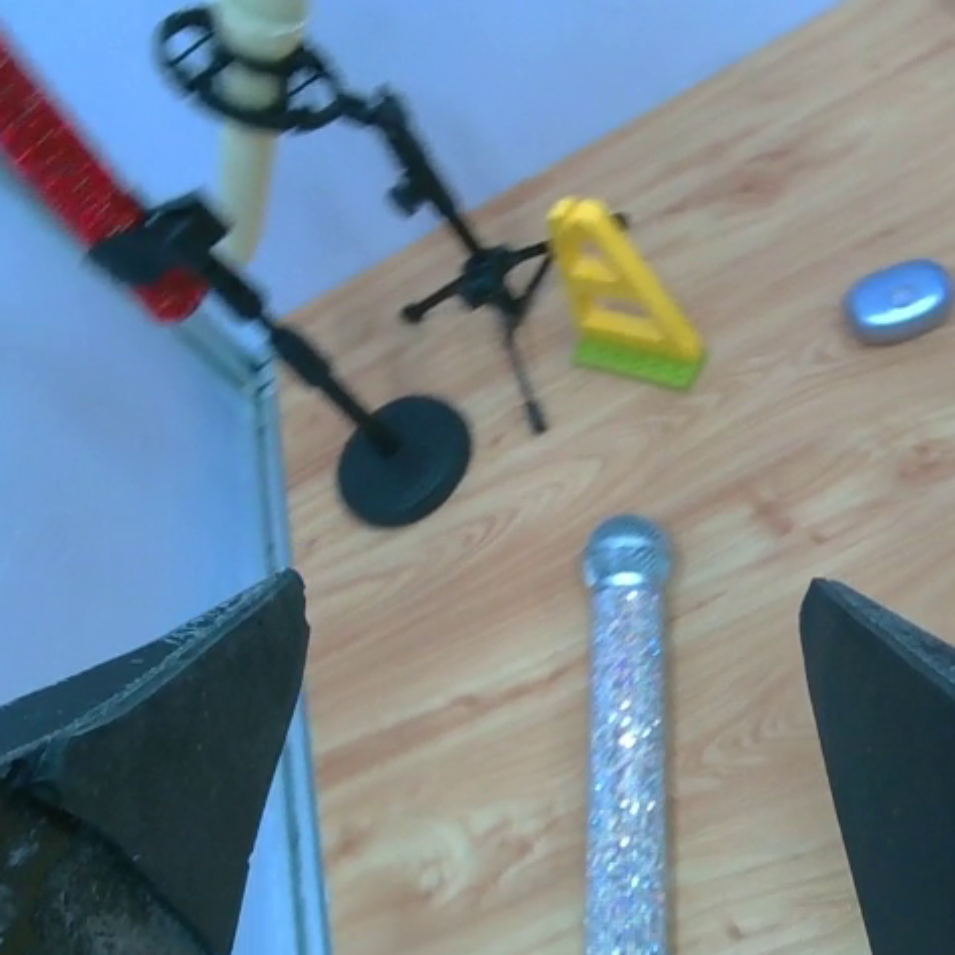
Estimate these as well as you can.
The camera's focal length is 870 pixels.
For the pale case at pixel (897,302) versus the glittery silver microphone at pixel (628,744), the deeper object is the pale case.
